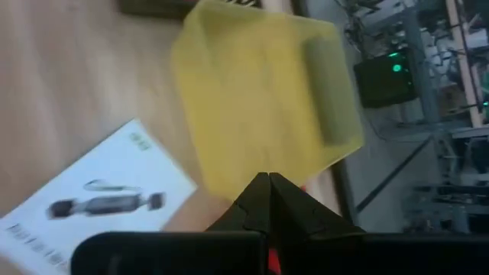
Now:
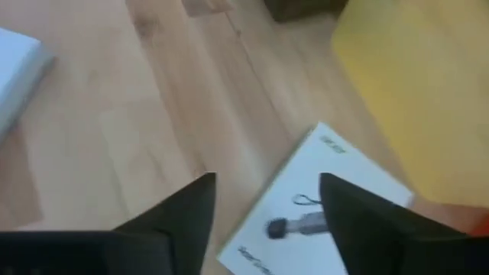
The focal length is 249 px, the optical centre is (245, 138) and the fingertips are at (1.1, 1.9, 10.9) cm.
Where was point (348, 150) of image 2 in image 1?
[151, 147]
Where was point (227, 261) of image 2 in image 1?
out of view
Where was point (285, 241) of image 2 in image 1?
[68, 220]
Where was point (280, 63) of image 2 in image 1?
[112, 55]
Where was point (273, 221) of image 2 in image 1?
[59, 202]
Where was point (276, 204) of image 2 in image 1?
[67, 187]
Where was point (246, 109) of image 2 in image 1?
[61, 91]
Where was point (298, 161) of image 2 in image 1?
[100, 151]
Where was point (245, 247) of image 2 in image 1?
[23, 224]
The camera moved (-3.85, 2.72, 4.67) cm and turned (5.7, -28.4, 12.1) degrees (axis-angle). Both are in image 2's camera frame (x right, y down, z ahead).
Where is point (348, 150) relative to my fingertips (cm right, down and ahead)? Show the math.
In image 1: (151, 147)
Lens distortion: small
With the camera's turn undone = (151, 147) rotated by (-5.7, 28.4, -12.1) degrees = (284, 177)
Shift in x = 284 - 348 = -64 px
Pixels from centre = 284 - 245 = 39 px
Depth = (focal length * move right - pixels from centre * move ahead) / shift = (249 * (-3.85) - 39 * 4.67) / (-64) = (-958.65 - 182.13) / (-64) = -1140.78 / (-64) = 17.8 cm
Right of the camera = (x - centre x) * depth / focal length = (348 - 245) * 17.8 / 249 = 7.4 cm
Down from the camera = (y - centre y) * depth / focal length = (150 - 138) * 17.8 / 249 = 0.9 cm
From the fingertips = (right, down, depth) - fingertips = (7.4, 0.9, 17.8) - (1.1, 1.9, 10.9) = (6.3, -1.0, 6.9) cm
Would closing now pinch that exact spot? no
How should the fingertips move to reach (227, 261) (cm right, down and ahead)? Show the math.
In image 1: out of view, so can't triangulate
Estimated depth: about 14.0 cm
Right of the camera = (x - centre x) * depth / focal length = (227 - 245) * 14.0 / 249 = -1.0 cm
Down from the camera = (y - centre y) * depth / focal length = (261 - 138) * 14.0 / 249 = 6.9 cm
From the fingertips = (right, down, depth) - fingertips = (-1.0, 6.9, 14.0) - (1.1, 1.9, 10.9) = (-2.1, 5.0, 3.1) cm
Would closing now pinch that exact spot? no
